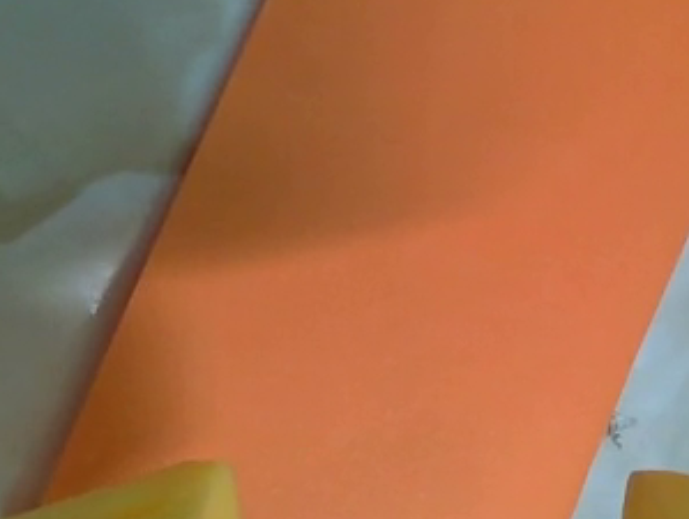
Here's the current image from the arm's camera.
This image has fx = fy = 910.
Query: Can you tell how far point [203, 139] is from the camera? A rough figure will do. Write numbers in words.
Result: Ten centimetres
Query: Is it point [498, 61] or point [547, 480] that's closer to the camera?
Result: Point [498, 61]
Query: how far is point [547, 480] from point [203, 139] in real life
A rough figure will do. Write numbers in words.
Result: Ten centimetres
Query: How far is point [538, 247] from where the picture was taken? A rough figure will do. Write numbers in words.
Result: Fourteen centimetres
Query: So how far away from us is point [114, 444] in this picture? A rough figure will do. Write numbers in words.
Result: Eleven centimetres
Query: Depth estimate for point [1, 476], please. A rough figure will do. Write numbers in words.
Result: Ten centimetres
Query: What depth does the camera see point [261, 331] at? A rough figure will do. Write numbers in words.
Result: Eleven centimetres
